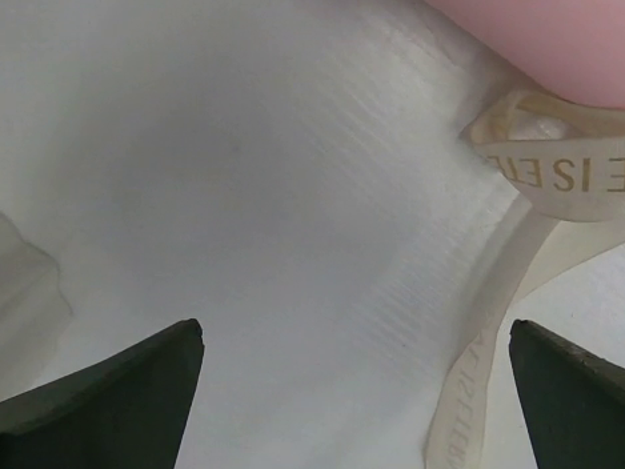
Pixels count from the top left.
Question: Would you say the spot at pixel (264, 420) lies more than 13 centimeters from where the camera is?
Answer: Yes

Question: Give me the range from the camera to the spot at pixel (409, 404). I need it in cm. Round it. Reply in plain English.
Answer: The image puts the spot at pixel (409, 404) at a depth of 22 centimeters.

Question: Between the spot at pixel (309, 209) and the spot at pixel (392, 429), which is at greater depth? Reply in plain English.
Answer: In terms of distance to the camera, between the spot at pixel (309, 209) and the spot at pixel (392, 429) the larger belongs to the spot at pixel (392, 429).

